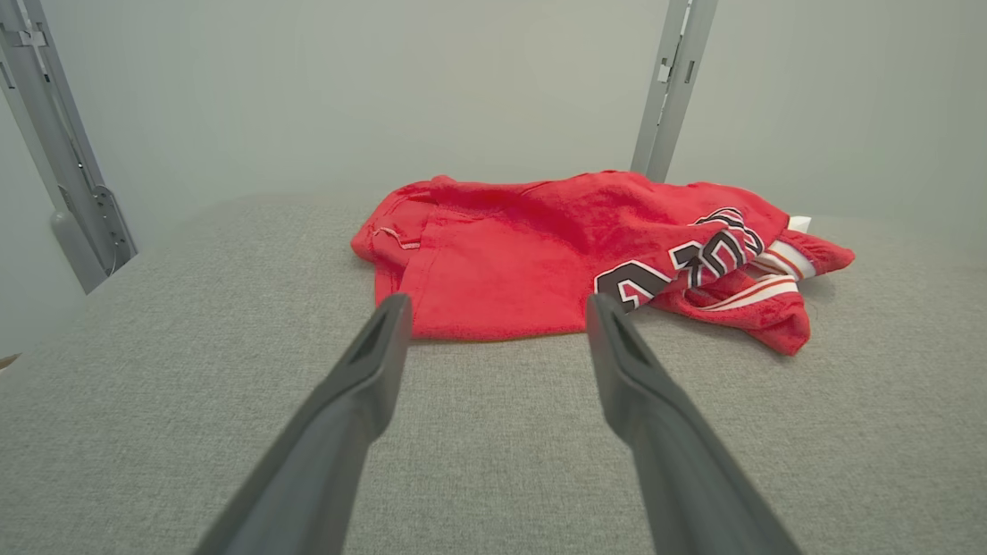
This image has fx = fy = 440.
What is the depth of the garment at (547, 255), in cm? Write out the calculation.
Physical span ≈ 38.1 cm
Edges: (352, 248), (843, 268)
Span in pixels = sqrt((843 - 352)^2 + (268 - 248)^2) = 491 px
Depth = focal length * physical span / span in pixels = 440 * 38.1 / 491 = 34.1 cm
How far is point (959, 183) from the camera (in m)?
0.831
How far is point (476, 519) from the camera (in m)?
0.200
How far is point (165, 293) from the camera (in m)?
0.324
